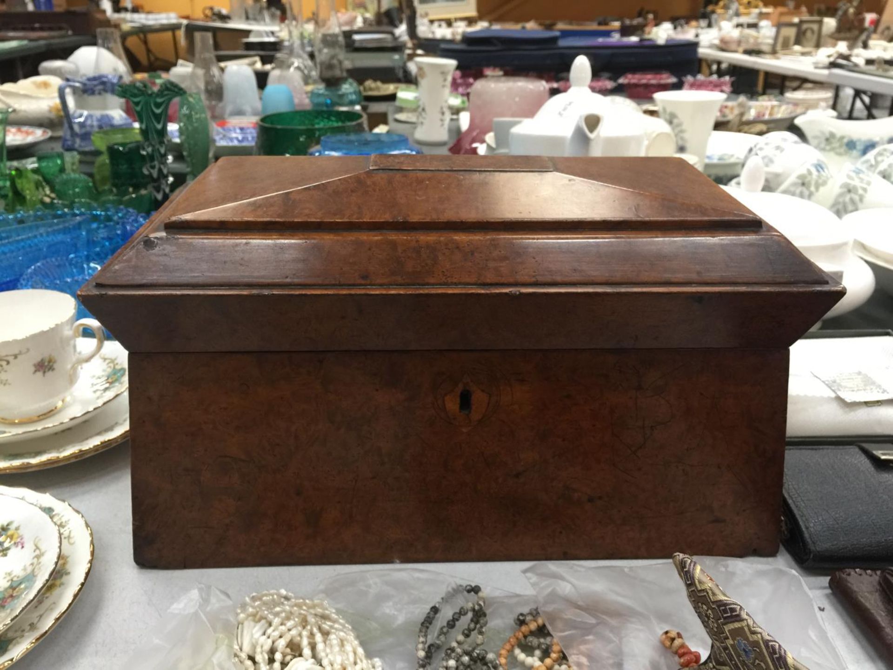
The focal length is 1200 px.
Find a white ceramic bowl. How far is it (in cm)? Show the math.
Position in the image: (816, 240)
Endpoints: (725, 187), (871, 292)
Size in the image = √((871 - 725)² + (292 - 187)²) = 180 px
Physical size ≈ 13.0 cm
Depth = focal length · physical size / size in the image = 1200 · 13.0 / 180 = 86.7 cm
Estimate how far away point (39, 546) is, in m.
0.680
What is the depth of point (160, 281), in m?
0.658
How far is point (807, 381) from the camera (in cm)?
77.8
